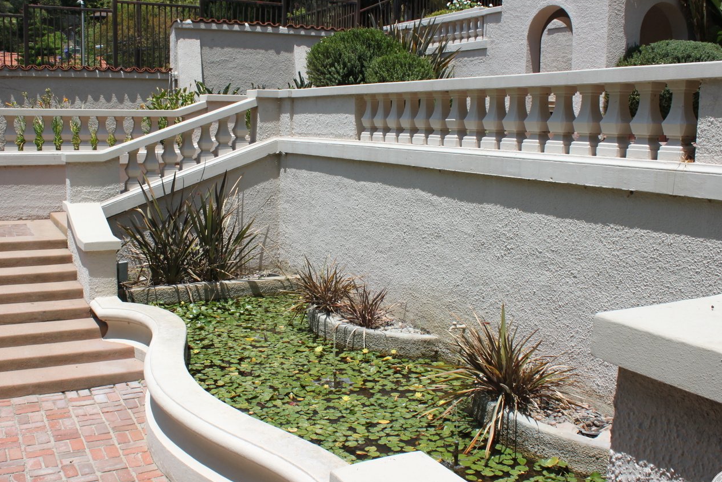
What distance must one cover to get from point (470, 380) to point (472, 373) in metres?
0.14

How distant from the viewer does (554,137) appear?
593 cm

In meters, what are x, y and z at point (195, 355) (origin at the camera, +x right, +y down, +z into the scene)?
(-1.54, 1.06, 6.92)

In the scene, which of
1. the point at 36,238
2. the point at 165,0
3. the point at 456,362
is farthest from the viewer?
the point at 165,0

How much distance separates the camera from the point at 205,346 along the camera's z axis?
7.20 meters

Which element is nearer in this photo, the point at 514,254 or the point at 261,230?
the point at 514,254

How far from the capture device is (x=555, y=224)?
573cm

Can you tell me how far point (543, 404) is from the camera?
5.24 meters

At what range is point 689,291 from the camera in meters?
4.74

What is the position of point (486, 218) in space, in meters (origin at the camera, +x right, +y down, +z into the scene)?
(1.07, -0.19, 6.44)

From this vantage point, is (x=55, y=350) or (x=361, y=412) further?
(x=55, y=350)

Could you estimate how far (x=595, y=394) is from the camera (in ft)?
17.8

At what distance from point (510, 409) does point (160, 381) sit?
8.27ft

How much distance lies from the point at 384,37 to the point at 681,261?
23.4ft

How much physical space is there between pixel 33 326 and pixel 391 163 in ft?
13.0

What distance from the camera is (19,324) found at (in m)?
7.41

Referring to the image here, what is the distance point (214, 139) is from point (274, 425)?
18.1 ft

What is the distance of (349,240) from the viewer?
28.1ft

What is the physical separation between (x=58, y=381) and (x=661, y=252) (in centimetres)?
509

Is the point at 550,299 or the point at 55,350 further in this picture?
the point at 55,350

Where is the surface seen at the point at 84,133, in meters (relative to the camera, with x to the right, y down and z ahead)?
(-4.47, -1.74, 11.99)

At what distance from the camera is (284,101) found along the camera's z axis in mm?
9915

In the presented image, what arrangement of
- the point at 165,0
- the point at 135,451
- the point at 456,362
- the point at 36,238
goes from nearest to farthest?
the point at 135,451, the point at 456,362, the point at 36,238, the point at 165,0
